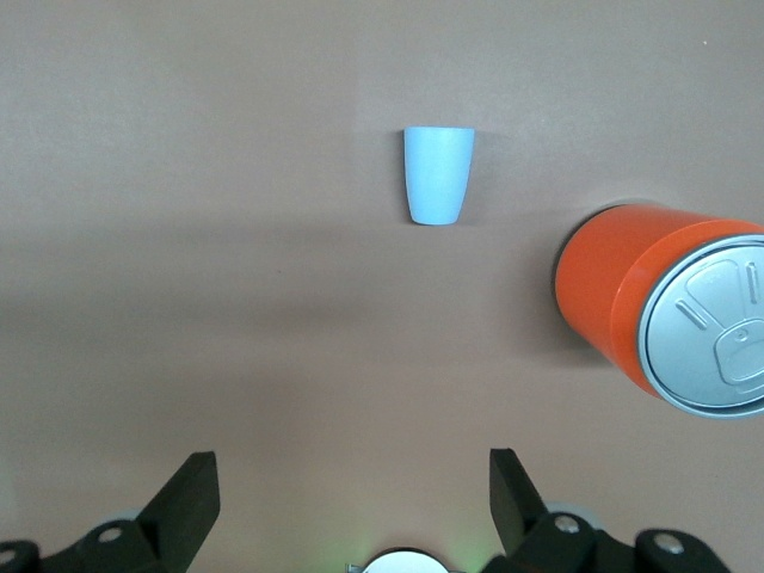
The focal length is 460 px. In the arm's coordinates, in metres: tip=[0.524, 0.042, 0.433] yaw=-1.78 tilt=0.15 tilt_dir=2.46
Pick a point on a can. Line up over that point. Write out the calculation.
Can: pixel (659, 285)
Where the gripper would land: (395, 251)
Error right in the picture ≈ 0.225 m
Error up in the picture ≈ 0.006 m, after correcting for the viewing angle (in raw pixels, the point is below the landing spot)
Picture right, in the arm's axes = (cos(yaw), sin(yaw)) = (cos(-1.78), sin(-1.78)) = (-0.208, -0.978)
Picture up, in the arm's axes = (-sin(yaw), cos(yaw)) = (0.978, -0.208)
Move = error right · picture right + error up · picture up = 0.225 · (-0.208, -0.978) + 0.006 · (0.978, -0.208) = (-0.041, -0.221) m
Target = tip + move = (0.524, 0.042) + (-0.041, -0.221) = (0.483, -0.179) m
Distance to move = √((-0.041)² + (-0.221)²) = 0.225 m
Lined up already (within 0.02 m)? 0.225 ≥ 0.02, so no
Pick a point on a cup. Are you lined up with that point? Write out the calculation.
Cup: pixel (438, 152)
Where the gripper would land: (395, 251)
Error right in the picture ≈ 0.047 m
Error up in the picture ≈ 0.118 m
Picture right, in the arm's axes = (cos(yaw), sin(yaw)) = (cos(-1.78), sin(-1.78)) = (-0.208, -0.978)
Picture up, in the arm's axes = (-sin(yaw), cos(yaw)) = (0.978, -0.208)
Move = error right · picture right + error up · picture up = 0.047 · (-0.208, -0.978) + 0.118 · (0.978, -0.208) = (0.106, -0.071) m
Target = tip + move = (0.524, 0.042) + (0.106, -0.071) = (0.630, -0.029) m
Distance to move = √(0.106² + (-0.071)²) = 0.128 m
Lined up (within 0.02 m)? 0.128 ≥ 0.02, so no
